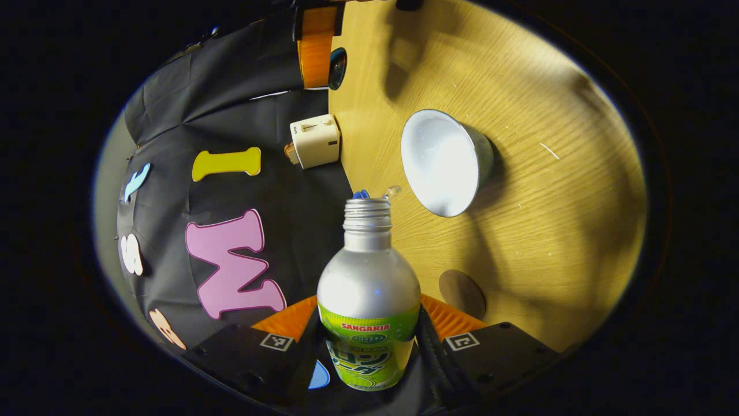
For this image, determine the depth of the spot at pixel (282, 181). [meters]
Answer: Its depth is about 0.62 meters.
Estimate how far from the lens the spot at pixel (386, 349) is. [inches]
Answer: 3 inches from the camera.
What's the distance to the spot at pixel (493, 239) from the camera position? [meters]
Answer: 0.16 meters.
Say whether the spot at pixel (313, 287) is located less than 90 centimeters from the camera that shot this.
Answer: yep
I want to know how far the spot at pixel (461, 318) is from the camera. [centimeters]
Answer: Estimated at 9 centimeters.
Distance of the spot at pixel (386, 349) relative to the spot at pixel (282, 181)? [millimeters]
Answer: I get 671 millimeters.
